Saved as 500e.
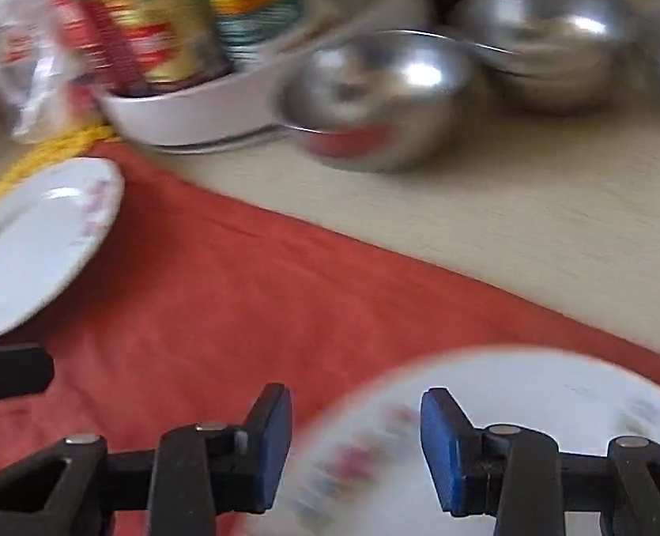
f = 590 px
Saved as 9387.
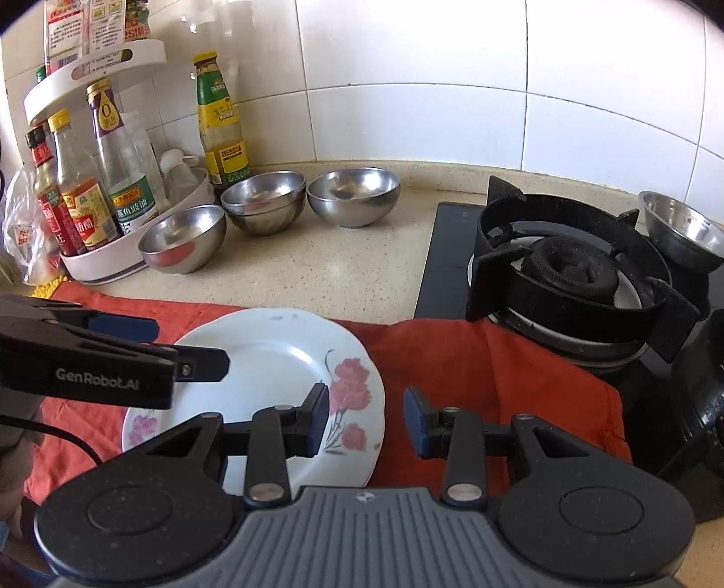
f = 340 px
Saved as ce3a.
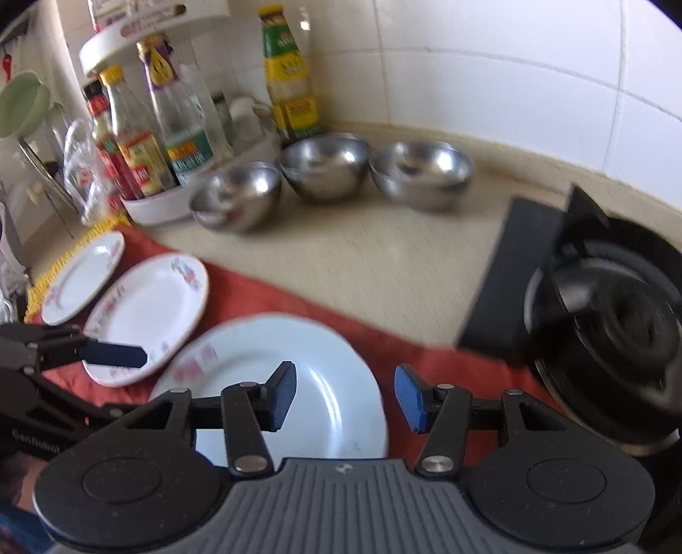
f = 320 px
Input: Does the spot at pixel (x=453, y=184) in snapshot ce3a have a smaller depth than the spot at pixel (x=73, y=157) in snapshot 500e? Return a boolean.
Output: True
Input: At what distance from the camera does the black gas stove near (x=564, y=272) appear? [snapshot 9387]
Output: 271 millimetres
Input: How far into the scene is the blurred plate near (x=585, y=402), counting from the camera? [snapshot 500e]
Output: 190 millimetres
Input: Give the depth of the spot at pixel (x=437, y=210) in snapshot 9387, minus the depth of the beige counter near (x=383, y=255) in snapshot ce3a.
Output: 118 millimetres
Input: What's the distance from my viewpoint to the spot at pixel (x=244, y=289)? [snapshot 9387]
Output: 333 millimetres
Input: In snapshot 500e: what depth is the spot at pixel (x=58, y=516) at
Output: 66 millimetres
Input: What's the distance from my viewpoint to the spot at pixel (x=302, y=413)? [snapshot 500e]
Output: 246 millimetres
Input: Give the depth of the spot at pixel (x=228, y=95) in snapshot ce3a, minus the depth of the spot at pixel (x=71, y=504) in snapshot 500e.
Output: 474 millimetres
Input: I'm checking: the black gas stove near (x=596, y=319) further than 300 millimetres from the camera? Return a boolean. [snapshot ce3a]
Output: False
